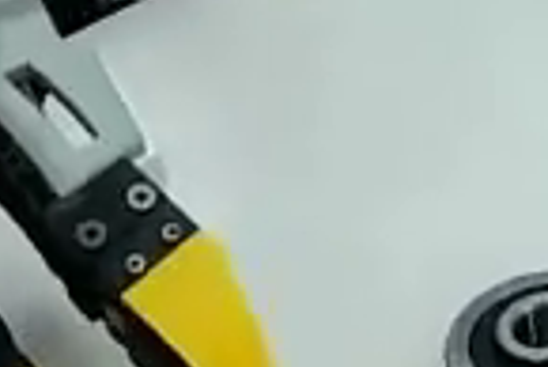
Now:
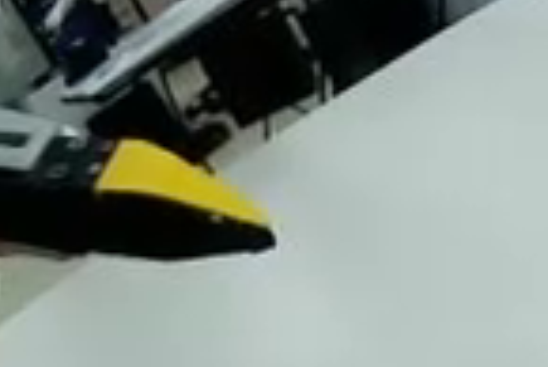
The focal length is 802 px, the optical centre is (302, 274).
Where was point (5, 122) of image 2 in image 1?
moved
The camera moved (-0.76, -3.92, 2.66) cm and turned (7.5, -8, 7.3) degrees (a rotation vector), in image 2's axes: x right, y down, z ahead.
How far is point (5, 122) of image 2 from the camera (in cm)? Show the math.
Same point in image 1: it moved, so can't triangulate
Estimated depth ≈ 22.5 cm
